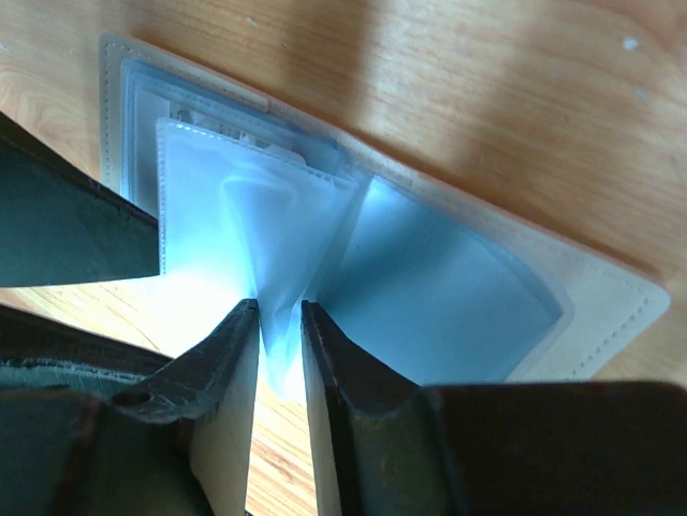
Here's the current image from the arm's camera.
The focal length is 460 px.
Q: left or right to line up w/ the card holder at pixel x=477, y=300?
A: Right!
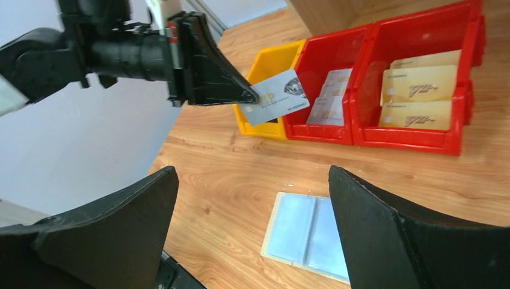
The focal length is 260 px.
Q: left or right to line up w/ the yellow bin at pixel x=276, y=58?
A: Right!
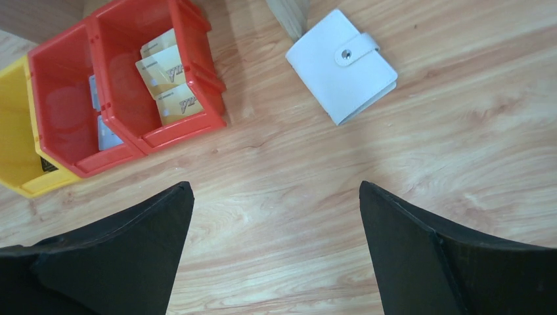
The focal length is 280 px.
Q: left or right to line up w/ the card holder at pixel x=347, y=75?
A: Right!
